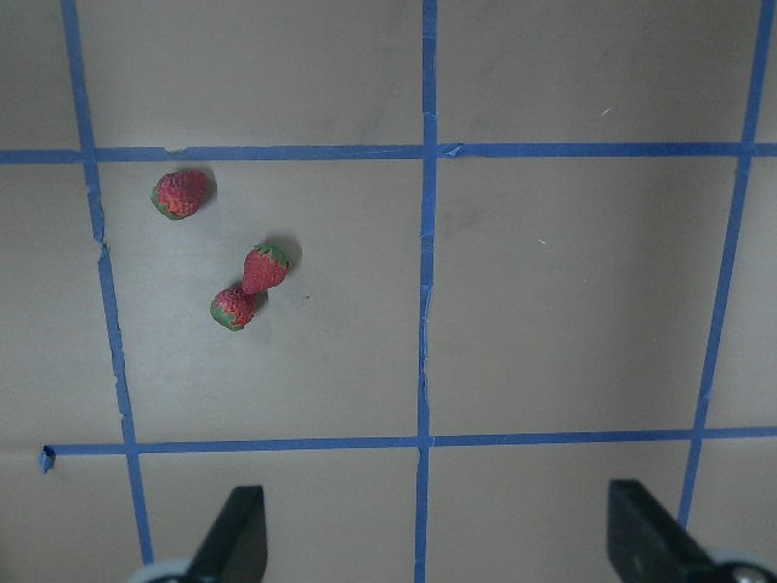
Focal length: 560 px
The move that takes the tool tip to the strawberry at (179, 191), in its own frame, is 15.8 centimetres left, 10.4 centimetres up and 23.3 centimetres forward.
